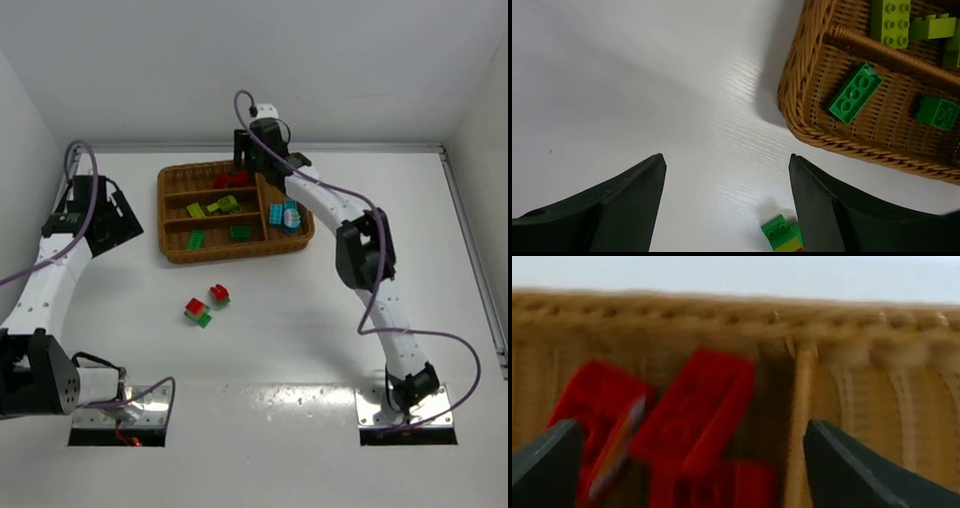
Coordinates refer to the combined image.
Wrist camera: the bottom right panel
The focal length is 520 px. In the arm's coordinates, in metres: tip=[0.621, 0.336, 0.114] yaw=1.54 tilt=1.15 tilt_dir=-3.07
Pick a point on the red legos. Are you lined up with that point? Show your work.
Red legos: at (692, 419)
Spot straight below the gripper: (738, 459)
Offset right in the picture ≈ -0.019 m
Offset up in the picture ≈ 0.017 m
Picture right, in the arm's axes = (cos(yaw), sin(yaw)) = (cos(1.54), sin(1.54)) = (0.031, 1.000)
Picture up, in the arm's axes = (-sin(yaw), cos(yaw)) = (-1.000, 0.031)
Move = offset right × picture right + offset up × picture up = -0.019 × (0.031, 1.000) + 0.017 × (-1.000, 0.031) = (-0.018, -0.018) m
Goal = tip + move = (0.621, 0.336) + (-0.018, -0.018) = (0.603, 0.318) m
Length of the move = √((-0.018)² + (-0.018)²) = 0.025 m
Lined up (within 0.02 m)? 0.025 ≥ 0.02, so no
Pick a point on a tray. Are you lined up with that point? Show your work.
Tray: at (666, 308)
Spot straight below the gripper: (738, 459)
Offset right in the picture ≈ -0.025 m
Offset up in the picture ≈ 0.062 m
Picture right, in the arm's axes = (cos(yaw), sin(yaw)) = (cos(1.54), sin(1.54)) = (0.031, 1.000)
Picture up, in the arm's axes = (-sin(yaw), cos(yaw)) = (-1.000, 0.031)
Move = offset right × picture right + offset up × picture up = -0.025 × (0.031, 1.000) + 0.062 × (-1.000, 0.031) = (-0.063, -0.023) m
Goal = tip + move = (0.621, 0.336) + (-0.063, -0.023) = (0.558, 0.313) m
Length of the move = √((-0.063)² + (-0.023)²) = 0.067 m
Lined up (within 0.02 m)? 0.067 ≥ 0.02, so no
